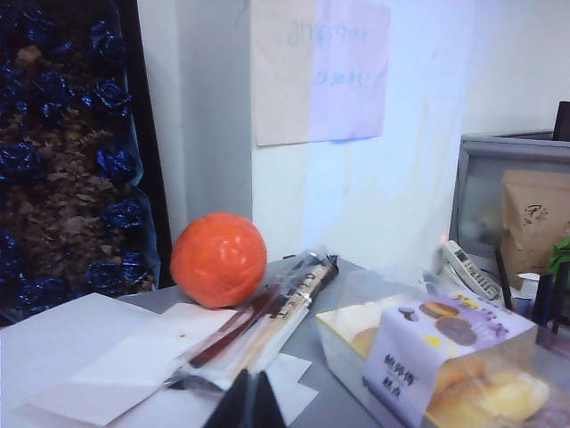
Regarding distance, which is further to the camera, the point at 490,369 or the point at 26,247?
the point at 26,247

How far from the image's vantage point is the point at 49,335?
0.927ft

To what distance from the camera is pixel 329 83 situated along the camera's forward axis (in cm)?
62.1

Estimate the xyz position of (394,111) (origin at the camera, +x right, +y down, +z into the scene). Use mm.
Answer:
(188, -191, 750)

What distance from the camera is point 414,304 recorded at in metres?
0.207

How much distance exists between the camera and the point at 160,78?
2.107 feet

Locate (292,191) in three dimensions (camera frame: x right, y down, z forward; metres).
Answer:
(0.000, -0.036, 0.615)

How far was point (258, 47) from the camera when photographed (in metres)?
0.522

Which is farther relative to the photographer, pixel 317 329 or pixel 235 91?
pixel 235 91

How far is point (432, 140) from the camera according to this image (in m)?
0.862

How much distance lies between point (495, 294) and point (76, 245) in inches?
32.23

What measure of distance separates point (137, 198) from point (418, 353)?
1.441 feet

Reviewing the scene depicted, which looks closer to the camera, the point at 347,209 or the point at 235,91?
the point at 235,91

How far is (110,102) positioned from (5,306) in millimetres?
255

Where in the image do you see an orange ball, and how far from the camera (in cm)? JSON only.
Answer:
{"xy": [218, 259], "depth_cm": 30.2}

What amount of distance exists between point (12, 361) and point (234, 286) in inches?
5.76

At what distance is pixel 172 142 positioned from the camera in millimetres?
676

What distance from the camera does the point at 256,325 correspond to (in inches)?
11.50
